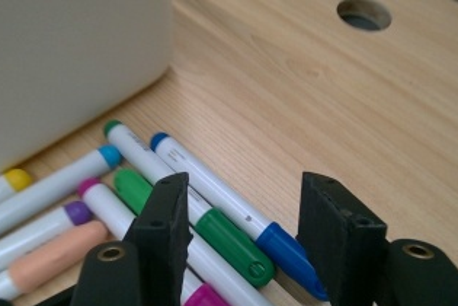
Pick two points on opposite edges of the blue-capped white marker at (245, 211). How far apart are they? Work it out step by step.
Physical size ~ 1.3 cm
Edge pixels: (235, 223), (251, 205)
Apparent size = sqrt((251 - 235)**2 + (223 - 205)**2) = 24 px
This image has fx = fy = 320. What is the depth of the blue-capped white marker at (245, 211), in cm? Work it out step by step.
Depth = focal length * physical size / apparent size = 320 * 1.3 / 24 = 17.3 cm
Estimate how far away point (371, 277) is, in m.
0.071
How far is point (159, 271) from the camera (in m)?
0.070
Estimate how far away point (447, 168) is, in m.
0.208
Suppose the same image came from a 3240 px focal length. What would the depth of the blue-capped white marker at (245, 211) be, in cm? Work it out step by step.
Depth = focal length * physical size / apparent size = 3240 * 1.3 / 24 = 175.5 cm
